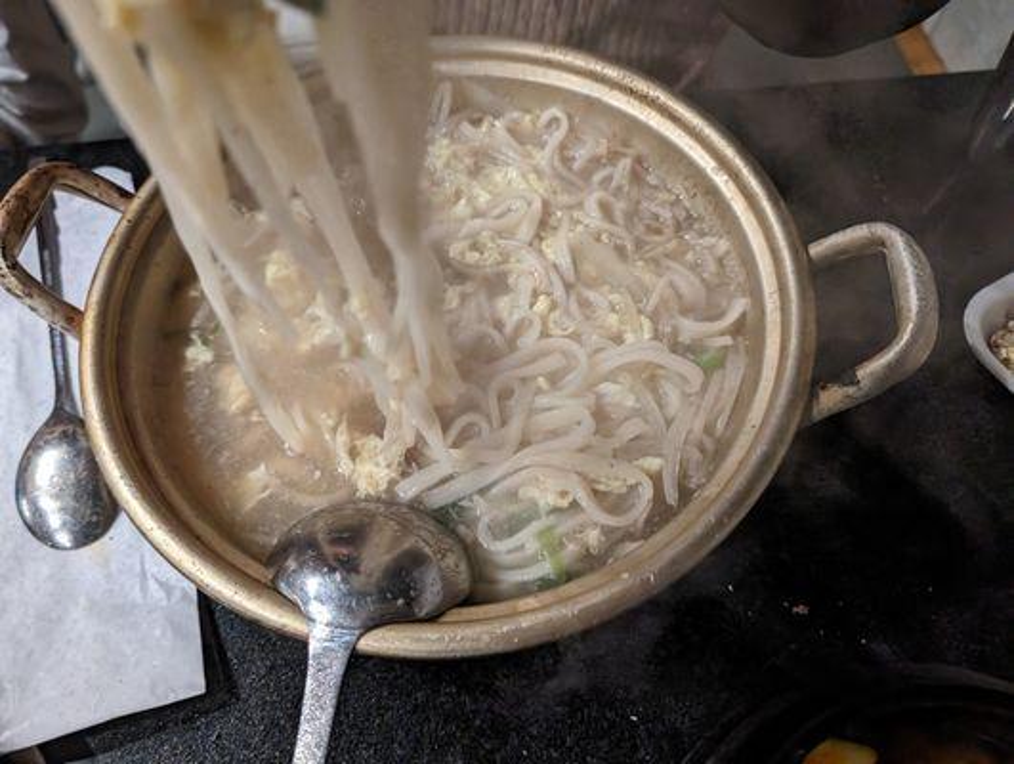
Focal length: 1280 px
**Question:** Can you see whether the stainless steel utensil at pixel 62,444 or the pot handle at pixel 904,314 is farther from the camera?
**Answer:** stainless steel utensil

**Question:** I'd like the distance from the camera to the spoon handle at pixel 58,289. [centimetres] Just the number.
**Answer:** 62.1

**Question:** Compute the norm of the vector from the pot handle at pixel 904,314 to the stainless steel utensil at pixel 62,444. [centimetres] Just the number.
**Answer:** 36.6

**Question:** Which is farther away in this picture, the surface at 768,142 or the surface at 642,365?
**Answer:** surface at 768,142

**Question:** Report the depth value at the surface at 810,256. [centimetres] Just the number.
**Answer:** 53.4

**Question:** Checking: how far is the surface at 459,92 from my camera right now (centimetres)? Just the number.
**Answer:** 61.3

